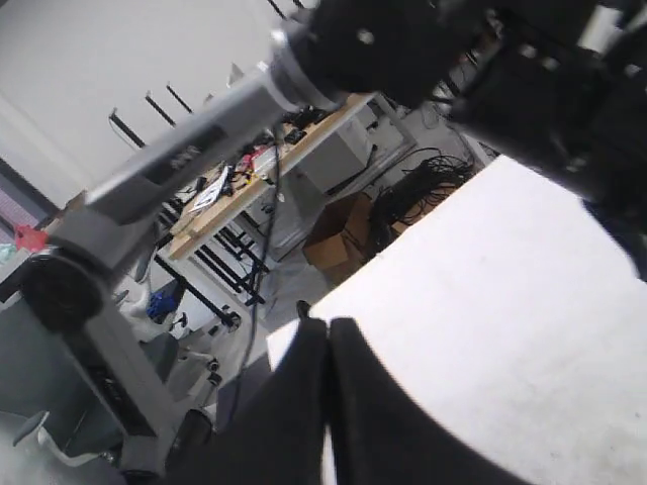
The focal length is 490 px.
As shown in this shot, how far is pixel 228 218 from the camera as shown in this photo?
75.46 inches

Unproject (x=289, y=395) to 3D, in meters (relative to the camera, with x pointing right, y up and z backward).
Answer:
(-0.006, -0.029, -0.082)

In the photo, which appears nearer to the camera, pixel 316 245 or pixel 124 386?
pixel 124 386

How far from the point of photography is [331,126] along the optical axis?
1.852 metres

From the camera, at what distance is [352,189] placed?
3.254 meters

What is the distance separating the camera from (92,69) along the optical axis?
4.740 m

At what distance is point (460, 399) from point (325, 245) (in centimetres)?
179.5

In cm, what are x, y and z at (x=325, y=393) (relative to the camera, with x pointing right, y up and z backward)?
(0.0, -3.5, -10.1)

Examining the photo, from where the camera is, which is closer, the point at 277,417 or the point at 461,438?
the point at 277,417

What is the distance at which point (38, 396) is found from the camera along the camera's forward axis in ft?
7.021

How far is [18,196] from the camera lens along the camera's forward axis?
466.6 centimetres

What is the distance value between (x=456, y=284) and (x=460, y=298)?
3.0 centimetres

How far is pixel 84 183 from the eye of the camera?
201.93 inches

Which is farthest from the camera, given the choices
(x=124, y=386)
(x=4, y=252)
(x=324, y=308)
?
(x=4, y=252)

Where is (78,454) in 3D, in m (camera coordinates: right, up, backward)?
(-1.019, -0.970, -2.062)

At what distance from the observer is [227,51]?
477.3 cm

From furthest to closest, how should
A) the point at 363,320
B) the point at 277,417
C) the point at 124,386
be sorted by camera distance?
the point at 363,320 > the point at 124,386 > the point at 277,417

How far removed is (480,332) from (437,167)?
1.769 m

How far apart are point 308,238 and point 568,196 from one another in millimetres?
1881

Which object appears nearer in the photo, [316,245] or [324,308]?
[324,308]

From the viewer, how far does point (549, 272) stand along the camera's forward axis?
558 millimetres

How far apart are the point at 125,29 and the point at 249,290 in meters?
3.057

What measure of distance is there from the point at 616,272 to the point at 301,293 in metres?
2.240
